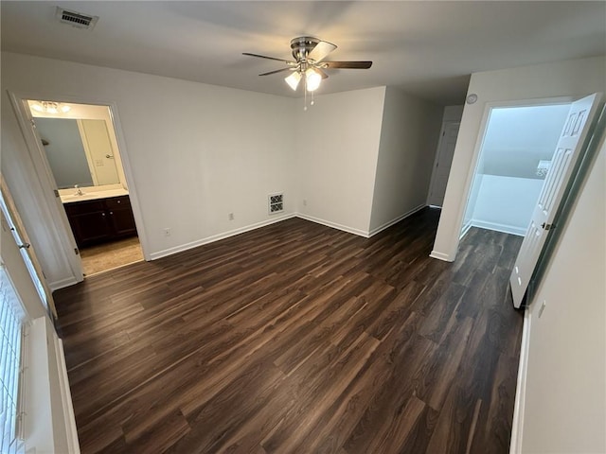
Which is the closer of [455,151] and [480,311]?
[480,311]

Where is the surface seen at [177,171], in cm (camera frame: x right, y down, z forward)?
(-181, -80, 343)

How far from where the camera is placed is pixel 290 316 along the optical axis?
238 cm

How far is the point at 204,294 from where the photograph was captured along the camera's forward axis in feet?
8.83

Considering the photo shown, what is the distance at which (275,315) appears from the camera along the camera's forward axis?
239cm

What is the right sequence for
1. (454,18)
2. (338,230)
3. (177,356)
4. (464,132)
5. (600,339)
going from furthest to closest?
1. (338,230)
2. (464,132)
3. (177,356)
4. (454,18)
5. (600,339)

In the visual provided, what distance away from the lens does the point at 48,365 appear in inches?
52.3

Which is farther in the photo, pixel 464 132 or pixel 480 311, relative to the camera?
pixel 464 132

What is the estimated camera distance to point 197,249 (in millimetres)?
3803

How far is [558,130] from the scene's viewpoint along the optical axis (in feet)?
12.2

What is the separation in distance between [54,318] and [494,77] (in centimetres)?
510

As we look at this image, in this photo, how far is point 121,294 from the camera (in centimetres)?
267

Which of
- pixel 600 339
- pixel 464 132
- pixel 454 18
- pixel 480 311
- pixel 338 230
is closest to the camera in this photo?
pixel 600 339

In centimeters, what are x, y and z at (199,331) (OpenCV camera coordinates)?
(-95, 96, 218)

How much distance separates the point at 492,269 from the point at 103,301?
485 cm

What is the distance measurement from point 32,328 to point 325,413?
1941mm

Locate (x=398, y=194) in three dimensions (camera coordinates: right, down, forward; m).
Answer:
(1.95, -0.67, 4.87)

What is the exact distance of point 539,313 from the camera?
6.33ft

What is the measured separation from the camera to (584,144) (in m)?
2.10

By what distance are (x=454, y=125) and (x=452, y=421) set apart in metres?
5.97

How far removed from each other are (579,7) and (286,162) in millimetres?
3989

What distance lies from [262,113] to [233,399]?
4090mm

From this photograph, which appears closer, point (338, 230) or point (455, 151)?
point (455, 151)
